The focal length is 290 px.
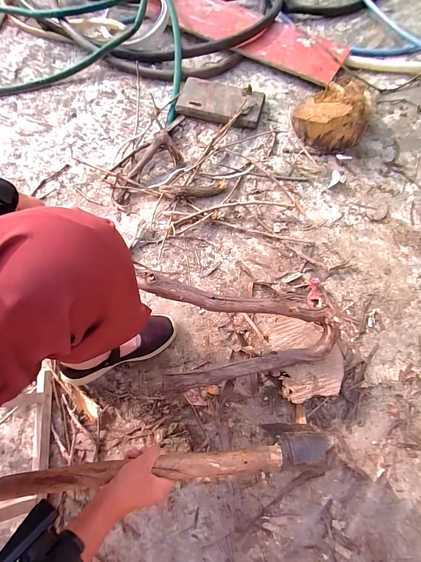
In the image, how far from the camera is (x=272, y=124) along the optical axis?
0.859 m

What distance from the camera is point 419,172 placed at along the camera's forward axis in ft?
2.565

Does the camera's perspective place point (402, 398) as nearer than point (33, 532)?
No

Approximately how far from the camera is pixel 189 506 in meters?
0.537

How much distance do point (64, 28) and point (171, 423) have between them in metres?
1.224

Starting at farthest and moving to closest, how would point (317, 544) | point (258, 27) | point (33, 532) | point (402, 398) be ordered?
point (258, 27), point (402, 398), point (317, 544), point (33, 532)

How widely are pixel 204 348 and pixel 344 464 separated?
34.4 centimetres

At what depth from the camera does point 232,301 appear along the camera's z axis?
465 mm

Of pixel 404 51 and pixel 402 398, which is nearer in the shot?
pixel 402 398

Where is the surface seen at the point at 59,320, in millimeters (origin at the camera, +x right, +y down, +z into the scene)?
(-108, 28, 204)

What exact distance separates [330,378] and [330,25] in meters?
1.223

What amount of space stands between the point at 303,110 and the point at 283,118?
68 millimetres

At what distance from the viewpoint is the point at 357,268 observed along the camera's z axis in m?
0.683

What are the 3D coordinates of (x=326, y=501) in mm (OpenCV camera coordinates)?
(213, 407, 527)

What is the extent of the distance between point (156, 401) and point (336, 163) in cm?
76.9

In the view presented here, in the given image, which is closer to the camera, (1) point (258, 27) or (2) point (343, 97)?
(2) point (343, 97)

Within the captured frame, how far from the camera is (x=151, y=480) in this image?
1.321ft

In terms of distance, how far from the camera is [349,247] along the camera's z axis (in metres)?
0.702

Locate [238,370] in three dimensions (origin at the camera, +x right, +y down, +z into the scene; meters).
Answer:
(0.050, 0.161, 0.513)

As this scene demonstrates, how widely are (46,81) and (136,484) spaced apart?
1.143 metres

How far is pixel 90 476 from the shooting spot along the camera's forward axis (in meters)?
0.412

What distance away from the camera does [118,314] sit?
35.2 centimetres

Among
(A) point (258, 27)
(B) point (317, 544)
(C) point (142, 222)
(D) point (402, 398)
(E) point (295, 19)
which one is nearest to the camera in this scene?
(B) point (317, 544)
